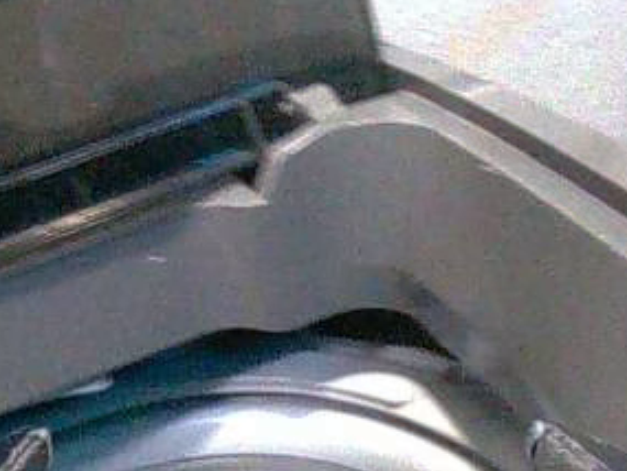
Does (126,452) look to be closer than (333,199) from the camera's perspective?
No

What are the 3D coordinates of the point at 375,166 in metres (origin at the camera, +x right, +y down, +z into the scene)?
(0.024, -0.028, 0.384)

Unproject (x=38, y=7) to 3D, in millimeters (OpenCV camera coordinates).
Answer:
(-113, -94, 365)

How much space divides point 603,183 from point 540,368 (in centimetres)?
7.7

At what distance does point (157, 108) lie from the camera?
1.317ft

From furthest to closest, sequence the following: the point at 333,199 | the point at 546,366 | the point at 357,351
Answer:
the point at 357,351 → the point at 333,199 → the point at 546,366

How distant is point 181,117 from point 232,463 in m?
0.200

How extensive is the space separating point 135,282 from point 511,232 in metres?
0.158

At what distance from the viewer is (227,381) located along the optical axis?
470 mm

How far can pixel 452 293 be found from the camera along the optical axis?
0.384 meters

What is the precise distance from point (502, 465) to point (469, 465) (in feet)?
0.051

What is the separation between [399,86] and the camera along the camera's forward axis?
39.9 centimetres

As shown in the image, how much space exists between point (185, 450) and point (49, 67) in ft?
0.730

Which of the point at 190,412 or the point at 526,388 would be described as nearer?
the point at 526,388

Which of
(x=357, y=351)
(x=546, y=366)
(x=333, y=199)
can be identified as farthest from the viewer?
(x=357, y=351)

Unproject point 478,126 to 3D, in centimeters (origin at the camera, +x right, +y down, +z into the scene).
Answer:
(6.1, -4.1, 36.2)

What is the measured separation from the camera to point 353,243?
1.317ft

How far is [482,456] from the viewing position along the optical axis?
429 mm

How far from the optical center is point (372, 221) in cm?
39.4

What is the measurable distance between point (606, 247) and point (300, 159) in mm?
135

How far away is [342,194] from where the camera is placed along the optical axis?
0.391 m

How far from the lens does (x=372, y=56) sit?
0.414 metres

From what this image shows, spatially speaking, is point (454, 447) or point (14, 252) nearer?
point (14, 252)
